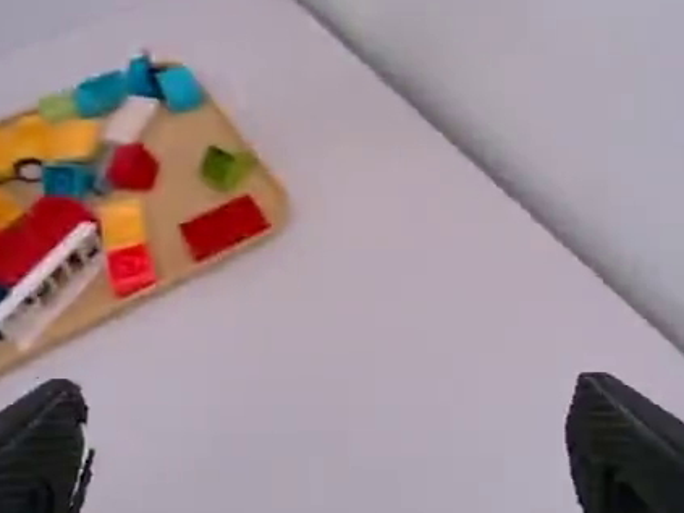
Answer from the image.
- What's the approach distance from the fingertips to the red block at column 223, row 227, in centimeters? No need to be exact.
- Something like 38 centimeters.
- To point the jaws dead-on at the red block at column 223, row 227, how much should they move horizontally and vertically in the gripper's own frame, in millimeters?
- Shift 85 millimeters to the left and 187 millimeters down.
